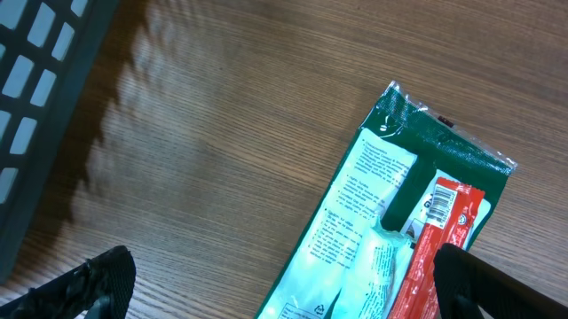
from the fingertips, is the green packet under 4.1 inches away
No.
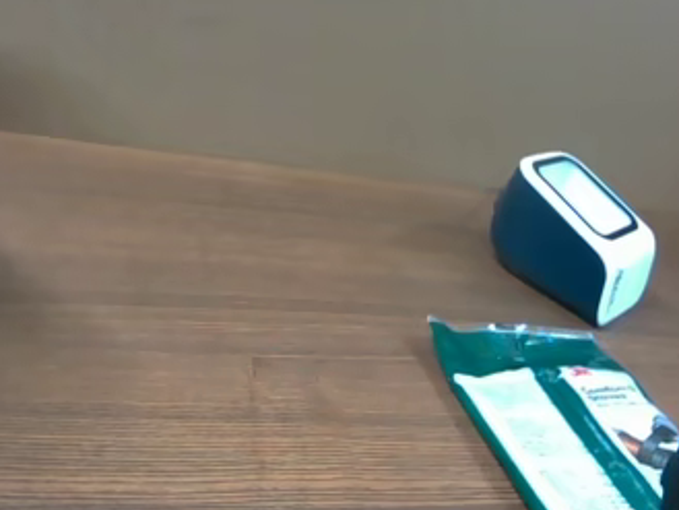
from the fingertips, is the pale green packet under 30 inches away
Yes.
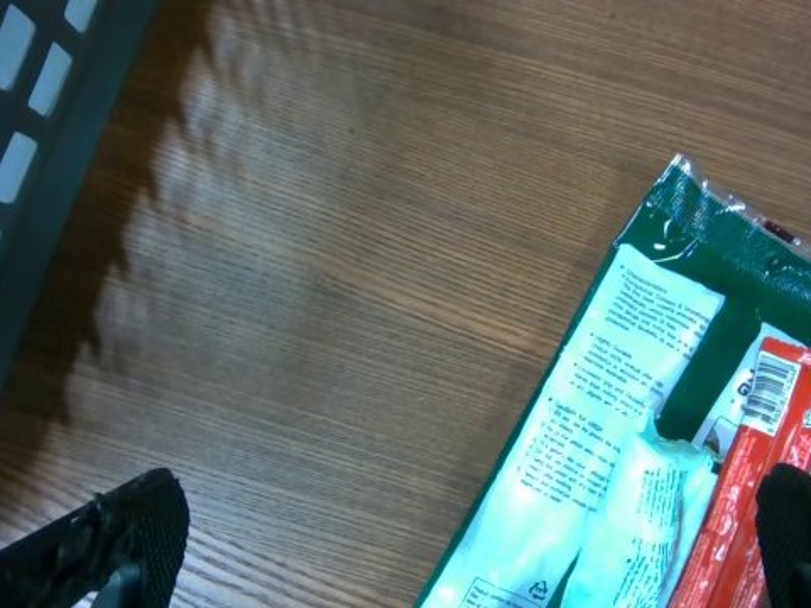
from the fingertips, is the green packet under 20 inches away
Yes.
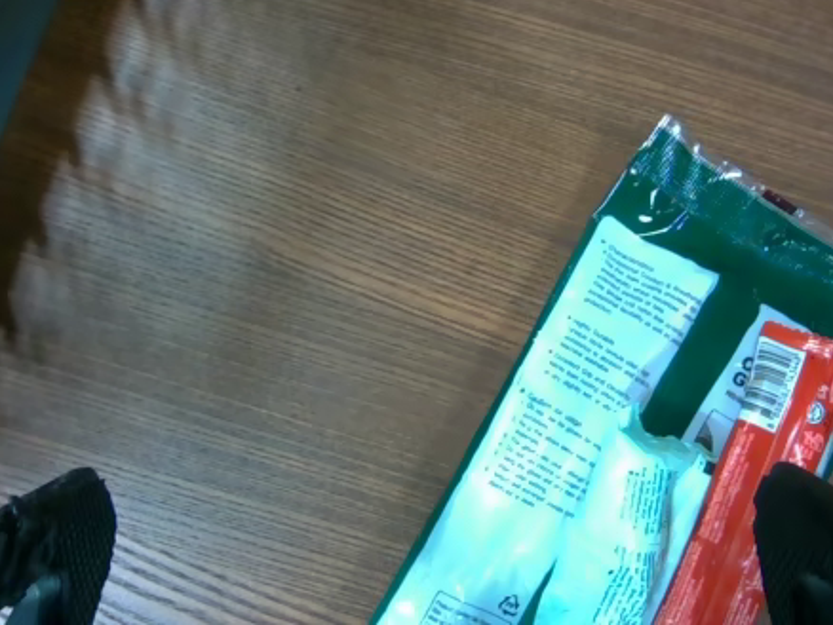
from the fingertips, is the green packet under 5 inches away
No.
